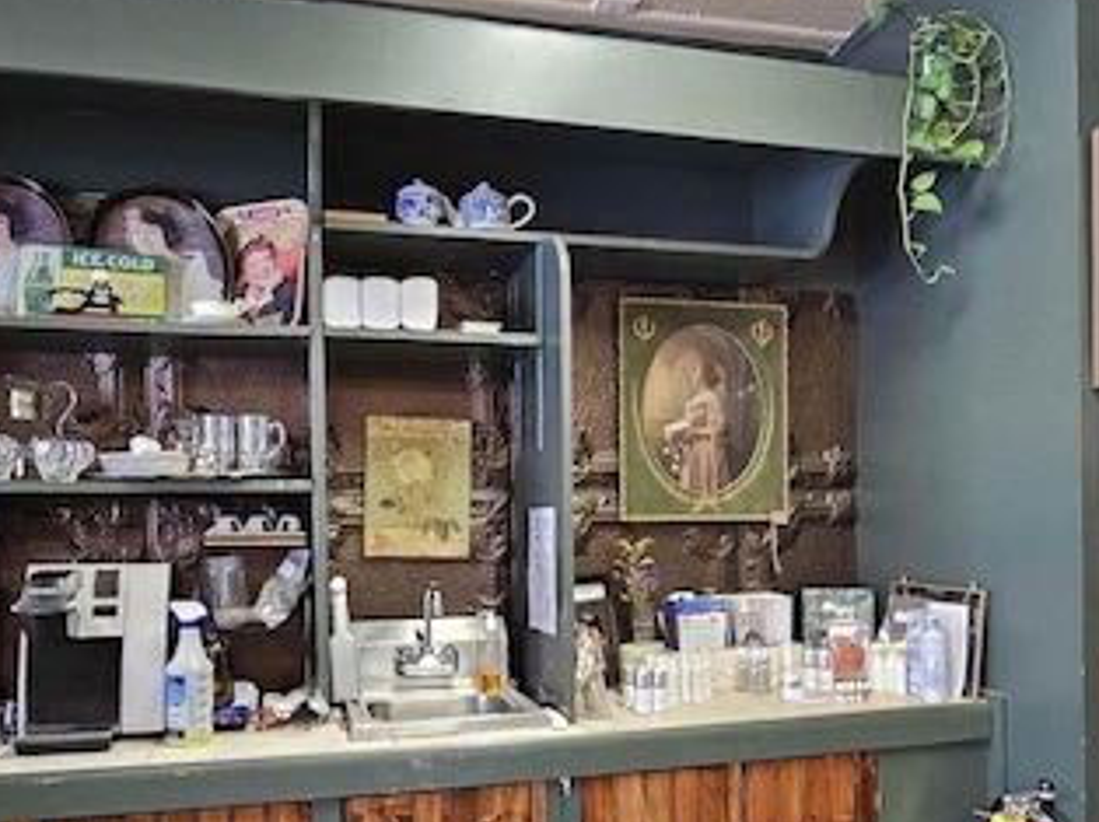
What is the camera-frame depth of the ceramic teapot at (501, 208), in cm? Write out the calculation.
Opposite edges: (454, 209), (538, 209)
True size across the view: about 20.4 cm
Size in pixels = 538 - 454 = 84 px
Focal length: about 1020 px
Distance from the camera = focal length * true size / size in pixels = 1020 * 20.4 / 84 = 247.7 cm
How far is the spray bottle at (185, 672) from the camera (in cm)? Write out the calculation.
Opposite edges: (189, 600), (188, 743)
True size across the view: about 30.8 cm
Size in pixels = sqrt((189 - 188)^2 + (743 - 600)^2) = 143 px
Distance from the camera = focal length * true size / size in pixels = 1020 * 30.8 / 143 = 219.7 cm
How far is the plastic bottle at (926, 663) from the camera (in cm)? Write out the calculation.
Opposite edges: (927, 613), (928, 703)
True size across the view: about 22.4 cm
Size in pixels = sqrt((928 - 927)^2 + (703 - 613)^2) = 90 px
Distance from the camera = focal length * true size / size in pixels = 1020 * 22.4 / 90 = 253.9 cm
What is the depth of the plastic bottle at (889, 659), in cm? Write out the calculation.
Opposite edges: (886, 621), (886, 697)
True size across the view: about 19.2 cm
Size in pixels = 697 - 621 = 76 px
Distance from the camera = focal length * true size / size in pixels = 1020 * 19.2 / 76 = 257.7 cm
